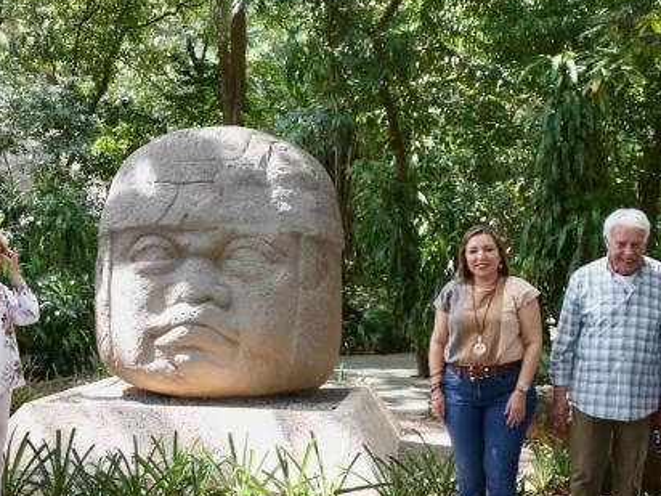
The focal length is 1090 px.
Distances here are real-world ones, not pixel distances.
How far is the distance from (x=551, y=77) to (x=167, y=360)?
429 cm

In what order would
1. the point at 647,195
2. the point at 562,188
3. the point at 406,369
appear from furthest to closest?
the point at 406,369, the point at 647,195, the point at 562,188

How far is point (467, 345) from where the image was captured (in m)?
4.20

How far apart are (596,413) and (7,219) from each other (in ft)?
26.8

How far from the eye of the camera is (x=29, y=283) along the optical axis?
10408mm

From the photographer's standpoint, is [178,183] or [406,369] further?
[406,369]

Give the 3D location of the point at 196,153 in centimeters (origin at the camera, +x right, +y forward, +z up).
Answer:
(-76, 617, 54)

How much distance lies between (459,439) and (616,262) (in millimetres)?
914

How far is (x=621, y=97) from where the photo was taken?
31.9ft

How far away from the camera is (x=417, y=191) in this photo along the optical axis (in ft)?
35.8

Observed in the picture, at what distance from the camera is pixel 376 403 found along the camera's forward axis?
6767mm

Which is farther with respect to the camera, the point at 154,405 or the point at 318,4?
the point at 318,4

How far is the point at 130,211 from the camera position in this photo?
6.09 m

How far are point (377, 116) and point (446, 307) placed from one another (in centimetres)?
681

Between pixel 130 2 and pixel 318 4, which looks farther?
pixel 130 2

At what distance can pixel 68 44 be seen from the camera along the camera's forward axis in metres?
14.1

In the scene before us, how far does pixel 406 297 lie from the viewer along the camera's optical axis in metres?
10.5

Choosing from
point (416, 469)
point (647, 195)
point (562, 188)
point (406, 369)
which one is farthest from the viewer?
point (406, 369)

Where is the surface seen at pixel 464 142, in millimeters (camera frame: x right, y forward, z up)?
(1325, 10791, 1049)

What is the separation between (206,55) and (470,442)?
12.7 metres

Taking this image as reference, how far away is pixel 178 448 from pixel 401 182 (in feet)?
17.8

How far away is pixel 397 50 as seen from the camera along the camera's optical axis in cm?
958

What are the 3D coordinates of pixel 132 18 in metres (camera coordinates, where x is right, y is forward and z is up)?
(-2.62, 14.30, 3.04)
